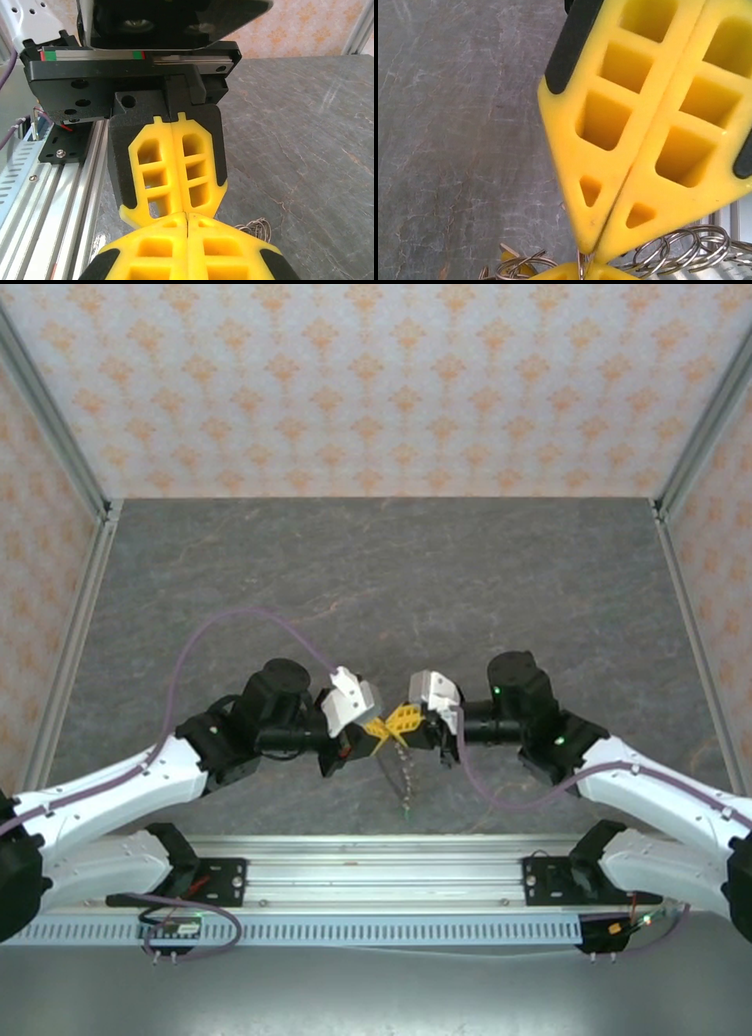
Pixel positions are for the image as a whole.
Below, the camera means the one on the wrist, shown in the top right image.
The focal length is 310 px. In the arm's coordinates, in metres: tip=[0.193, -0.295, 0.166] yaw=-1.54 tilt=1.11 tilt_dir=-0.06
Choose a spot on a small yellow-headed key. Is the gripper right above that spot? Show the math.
Small yellow-headed key: at (508, 257)
Spot straight below the gripper: (582, 277)
Error right in the image ≈ -0.034 m
Error up in the image ≈ 0.058 m
Image right, in the arm's axes = (cos(yaw), sin(yaw)) = (cos(-1.54), sin(-1.54)) = (0.031, -1.000)
Image up, in the arm's axes = (-sin(yaw), cos(yaw)) = (1.000, 0.031)
Move = error right * image right + error up * image up = -0.034 * (0.031, -1.000) + 0.058 * (1.000, 0.031) = (0.057, 0.036) m
Goal = tip + move = (0.193, -0.295) + (0.057, 0.036) = (0.250, -0.259) m
Distance to move = sqrt(0.057^2 + 0.036^2) = 0.067 m
Lined up (within 0.02 m)? 0.067 >= 0.02, so no
